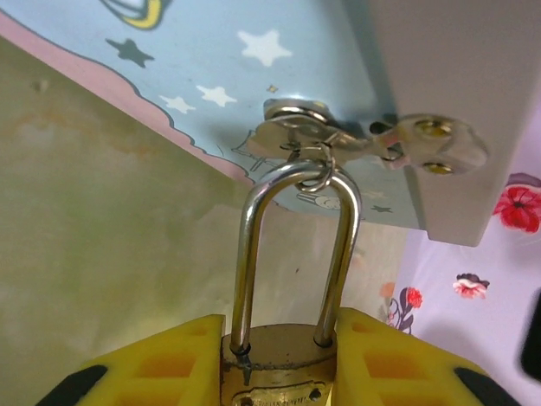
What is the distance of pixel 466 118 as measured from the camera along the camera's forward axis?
4.6 cm

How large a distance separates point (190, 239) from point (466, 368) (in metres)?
0.083

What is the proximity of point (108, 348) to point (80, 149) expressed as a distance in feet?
0.180

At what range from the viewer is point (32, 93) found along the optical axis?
0.067 metres

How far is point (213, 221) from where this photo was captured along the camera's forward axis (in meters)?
0.121

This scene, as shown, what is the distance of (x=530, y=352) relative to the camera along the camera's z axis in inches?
18.01

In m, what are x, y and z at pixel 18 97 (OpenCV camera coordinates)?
(-0.049, -0.020, 0.066)

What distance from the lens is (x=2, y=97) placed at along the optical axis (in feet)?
0.208

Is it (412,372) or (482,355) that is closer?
(412,372)

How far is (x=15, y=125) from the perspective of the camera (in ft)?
0.216

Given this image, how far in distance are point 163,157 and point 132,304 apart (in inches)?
1.70

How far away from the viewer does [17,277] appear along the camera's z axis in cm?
7.1

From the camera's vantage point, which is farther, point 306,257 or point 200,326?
point 306,257

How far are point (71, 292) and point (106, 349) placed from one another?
2.2cm

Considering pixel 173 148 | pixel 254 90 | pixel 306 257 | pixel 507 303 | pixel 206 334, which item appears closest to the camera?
pixel 254 90

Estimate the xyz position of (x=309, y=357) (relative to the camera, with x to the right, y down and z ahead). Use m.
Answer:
(0.009, 0.035, 0.077)

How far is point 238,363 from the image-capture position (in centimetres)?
7.4
